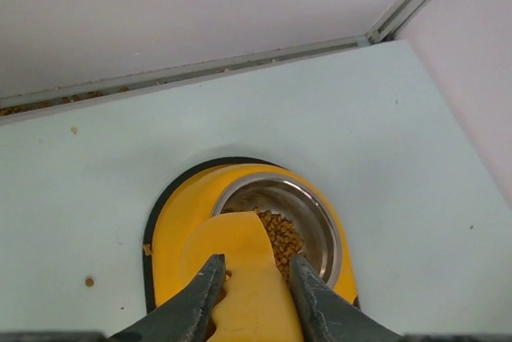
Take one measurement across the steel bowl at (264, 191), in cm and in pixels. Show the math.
True size ~ 12.4 cm
Edges: (231, 183), (340, 250)
Size in pixels = sqrt((340 - 231)**2 + (250 - 183)**2) = 128 px
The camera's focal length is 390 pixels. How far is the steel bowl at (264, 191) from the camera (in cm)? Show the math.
Distance from the camera = focal length * true size / size in pixels = 390 * 12.4 / 128 = 37.8 cm
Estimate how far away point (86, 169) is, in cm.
34.4
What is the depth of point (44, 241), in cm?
31.1
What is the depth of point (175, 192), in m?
0.37
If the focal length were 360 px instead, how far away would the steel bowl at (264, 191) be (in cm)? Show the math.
Distance from the camera = focal length * true size / size in pixels = 360 * 12.4 / 128 = 34.9 cm
